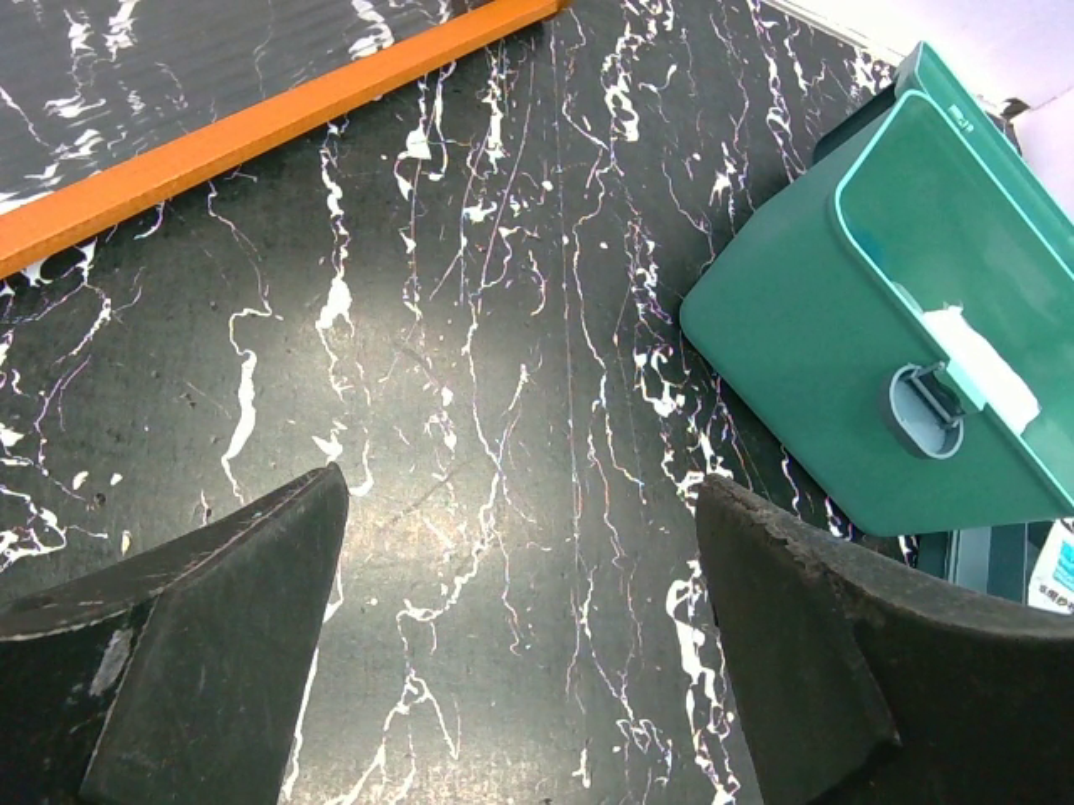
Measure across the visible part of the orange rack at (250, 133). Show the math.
True size ≈ 2.3 cm
Edges: (266, 99), (287, 142)
Apparent size = √((287 - 266)² + (142 - 99)²) = 48 px
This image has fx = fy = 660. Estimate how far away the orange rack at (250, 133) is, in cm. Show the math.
Distance from the camera = focal length · true size / apparent size = 660 · 2.3 / 48 = 31.6 cm
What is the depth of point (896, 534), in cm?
40.1
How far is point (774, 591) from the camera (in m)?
0.102
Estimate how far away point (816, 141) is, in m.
0.536
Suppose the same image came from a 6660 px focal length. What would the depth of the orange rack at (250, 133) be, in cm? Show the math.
Distance from the camera = focal length · true size / apparent size = 6660 · 2.3 / 48 = 319.1 cm
